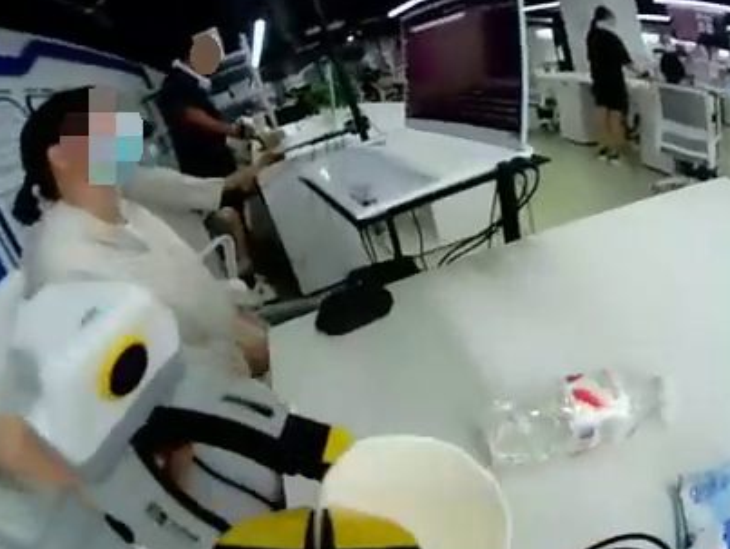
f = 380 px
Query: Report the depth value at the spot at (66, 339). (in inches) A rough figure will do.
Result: 4 inches.
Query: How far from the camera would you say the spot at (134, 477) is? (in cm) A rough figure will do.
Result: 12 centimetres.
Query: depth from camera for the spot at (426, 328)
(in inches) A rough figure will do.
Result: 17 inches.
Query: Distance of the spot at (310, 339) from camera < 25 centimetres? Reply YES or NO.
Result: NO.
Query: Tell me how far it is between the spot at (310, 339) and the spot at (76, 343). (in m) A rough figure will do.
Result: 0.38 metres.
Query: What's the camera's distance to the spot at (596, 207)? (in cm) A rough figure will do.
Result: 224 centimetres.
